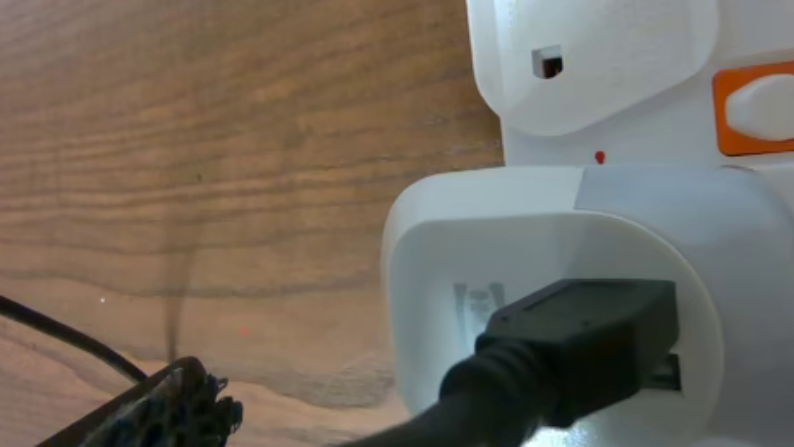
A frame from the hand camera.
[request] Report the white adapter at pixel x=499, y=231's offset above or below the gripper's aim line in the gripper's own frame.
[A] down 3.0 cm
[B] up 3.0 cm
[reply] [B]
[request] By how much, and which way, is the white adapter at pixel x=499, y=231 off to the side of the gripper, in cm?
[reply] right 0.4 cm
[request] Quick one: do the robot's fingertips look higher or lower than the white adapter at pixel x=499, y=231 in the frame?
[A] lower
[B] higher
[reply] [A]
